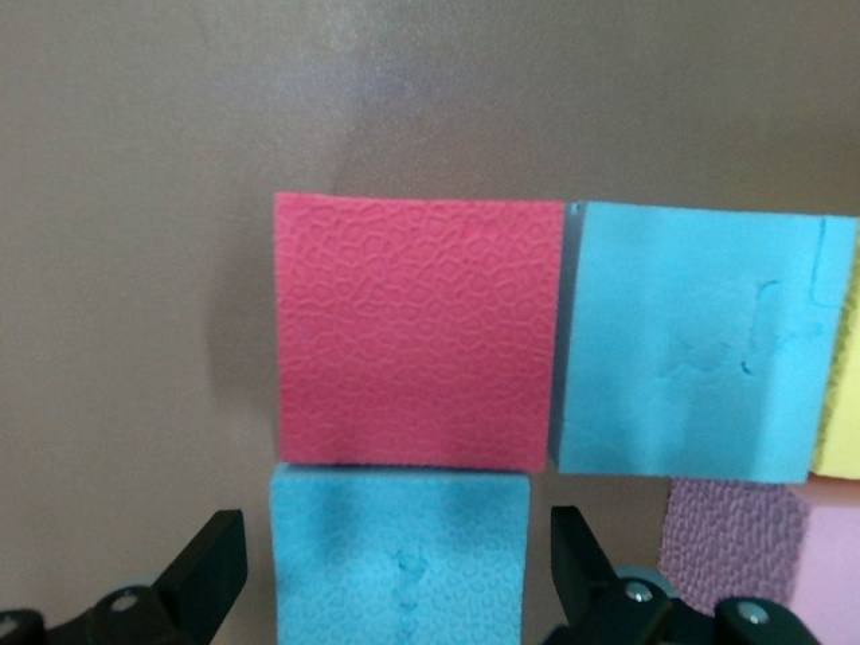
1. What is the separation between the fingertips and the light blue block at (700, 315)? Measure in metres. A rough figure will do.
0.11
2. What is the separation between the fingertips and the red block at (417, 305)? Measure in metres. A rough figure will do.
0.08
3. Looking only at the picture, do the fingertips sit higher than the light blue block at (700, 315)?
no
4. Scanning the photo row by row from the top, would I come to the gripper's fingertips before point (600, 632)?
yes
